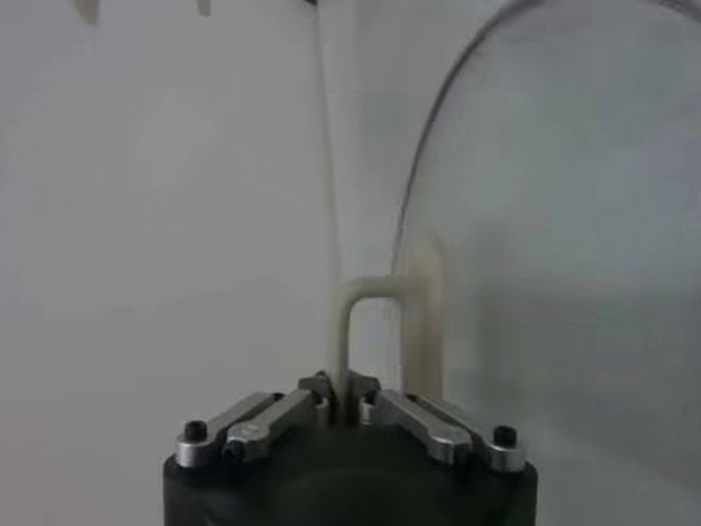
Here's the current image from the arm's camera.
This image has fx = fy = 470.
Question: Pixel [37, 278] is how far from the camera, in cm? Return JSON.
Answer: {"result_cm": 47.5}

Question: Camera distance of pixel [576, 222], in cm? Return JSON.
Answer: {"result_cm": 18.1}

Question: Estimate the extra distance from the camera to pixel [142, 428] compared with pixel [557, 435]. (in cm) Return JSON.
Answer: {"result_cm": 29.5}

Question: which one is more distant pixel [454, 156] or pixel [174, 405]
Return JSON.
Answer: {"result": "pixel [174, 405]"}

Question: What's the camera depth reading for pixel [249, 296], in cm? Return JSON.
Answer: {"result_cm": 53.3}

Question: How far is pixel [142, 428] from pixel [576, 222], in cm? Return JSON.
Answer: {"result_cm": 48.7}

